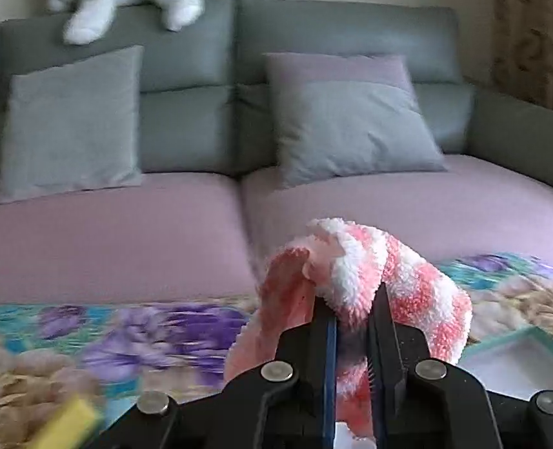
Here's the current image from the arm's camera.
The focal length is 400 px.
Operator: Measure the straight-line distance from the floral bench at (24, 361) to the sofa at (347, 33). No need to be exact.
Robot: Estimated: 113 centimeters.
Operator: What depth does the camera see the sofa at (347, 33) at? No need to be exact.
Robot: Its depth is about 107 centimeters.
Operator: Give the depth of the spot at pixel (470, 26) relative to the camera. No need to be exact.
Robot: Somewhere near 136 centimeters.
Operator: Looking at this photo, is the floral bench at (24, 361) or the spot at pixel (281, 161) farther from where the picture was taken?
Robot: The spot at pixel (281, 161) sits farther back.
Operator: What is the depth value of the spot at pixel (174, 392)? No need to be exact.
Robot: Looks like 36 centimeters.
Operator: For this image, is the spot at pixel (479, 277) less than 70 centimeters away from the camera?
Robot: yes
